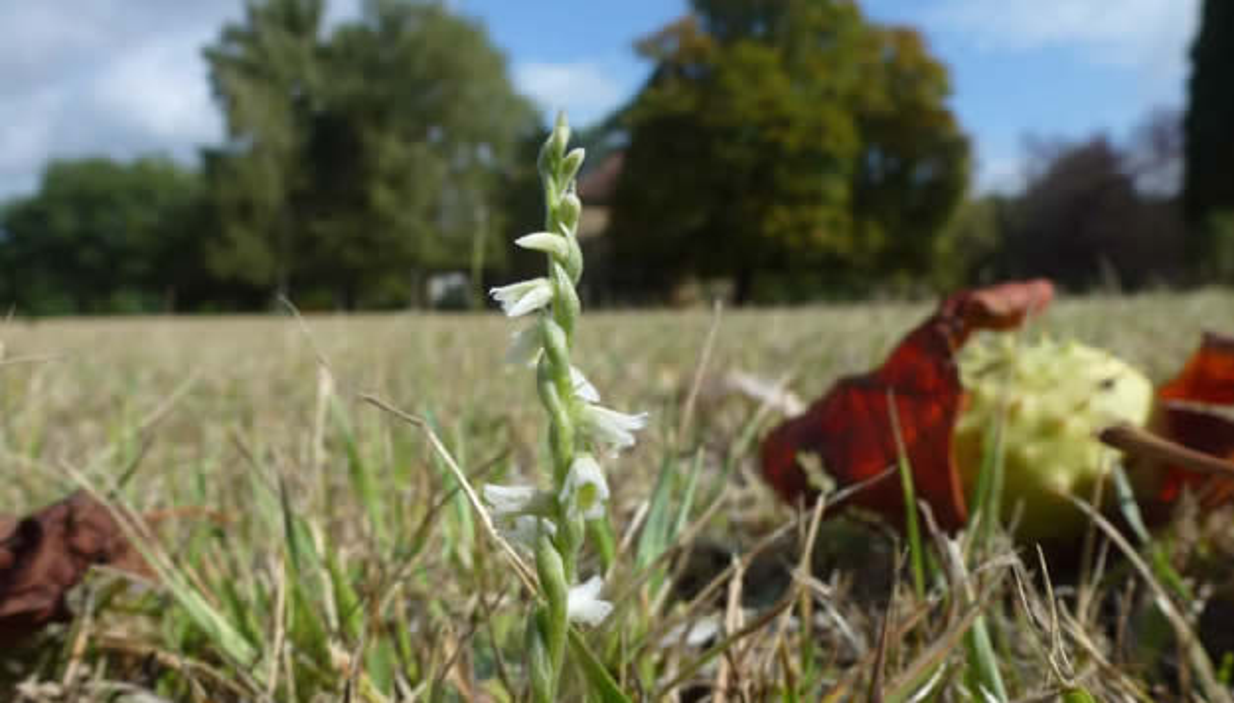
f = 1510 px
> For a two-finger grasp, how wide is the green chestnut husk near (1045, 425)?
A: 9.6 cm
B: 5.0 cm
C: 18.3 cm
B: 5.0 cm
